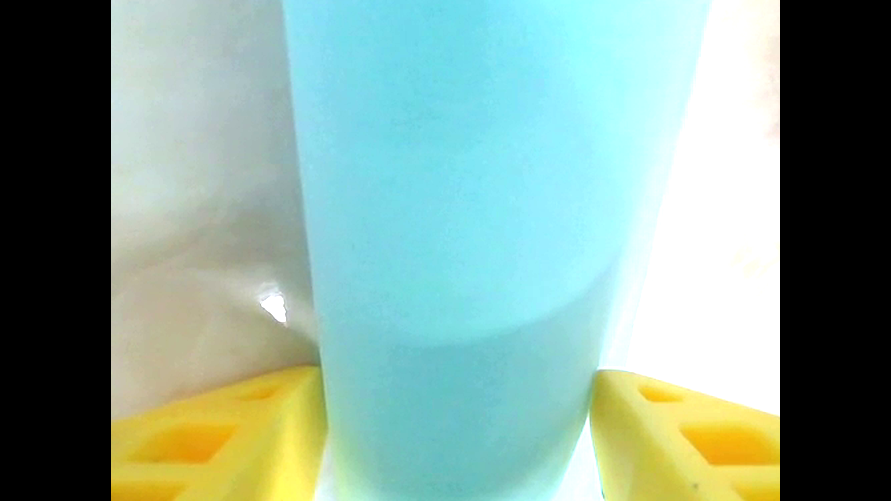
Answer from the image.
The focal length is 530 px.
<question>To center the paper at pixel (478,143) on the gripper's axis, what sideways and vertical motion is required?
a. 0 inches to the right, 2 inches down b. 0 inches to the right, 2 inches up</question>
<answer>b</answer>
